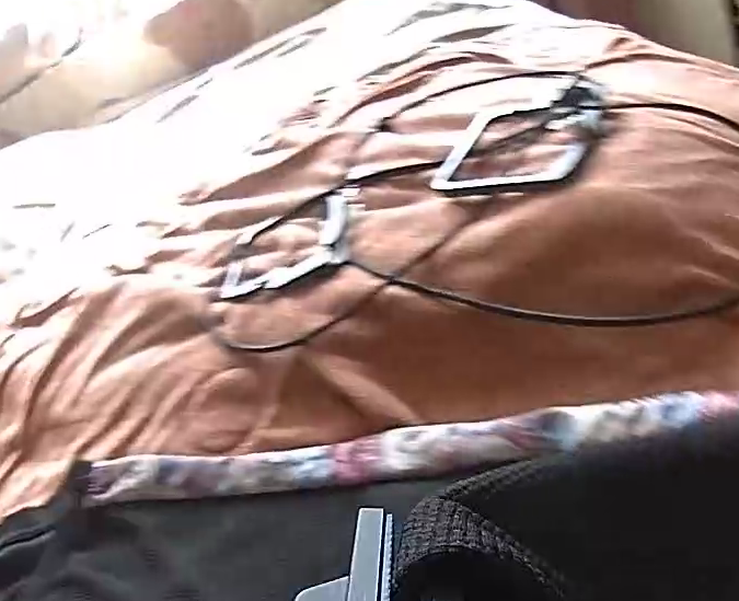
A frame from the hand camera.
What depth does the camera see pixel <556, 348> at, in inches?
Depth: 14 inches.
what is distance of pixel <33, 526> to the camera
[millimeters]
The camera is 375 millimeters from pixel <33, 526>.
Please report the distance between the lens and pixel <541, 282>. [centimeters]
38 centimeters from the camera.
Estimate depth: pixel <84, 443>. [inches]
Depth: 17 inches.
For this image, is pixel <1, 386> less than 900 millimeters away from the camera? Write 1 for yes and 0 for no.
1
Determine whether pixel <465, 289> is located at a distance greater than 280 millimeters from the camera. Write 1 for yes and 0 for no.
1
